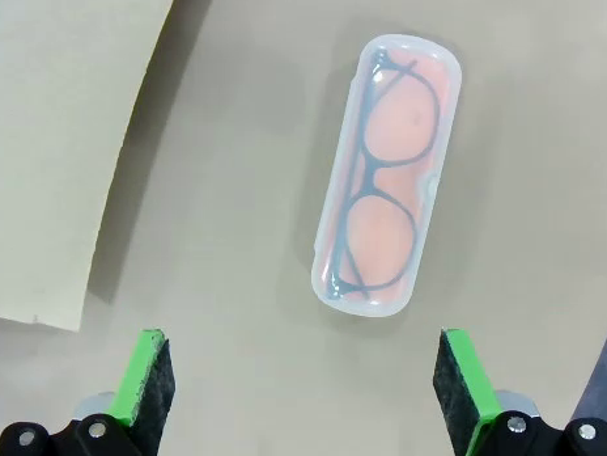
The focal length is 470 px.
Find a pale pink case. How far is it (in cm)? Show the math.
Position in the image: (390, 176)
Edge pixels: (353, 313), (417, 37)
Size in the image = sqrt((417 - 353)^2 + (313 - 37)^2) = 283 px
Real size ≈ 17.5 cm
Distance from the camera = focal length * real size / size in the image = 470 * 17.5 / 283 = 29.1 cm
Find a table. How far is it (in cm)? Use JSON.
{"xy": [548, 79], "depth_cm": 28.1}
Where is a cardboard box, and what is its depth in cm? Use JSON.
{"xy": [39, 92], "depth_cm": 21.3}
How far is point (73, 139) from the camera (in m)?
0.229
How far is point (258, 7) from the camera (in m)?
0.272
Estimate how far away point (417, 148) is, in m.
0.283
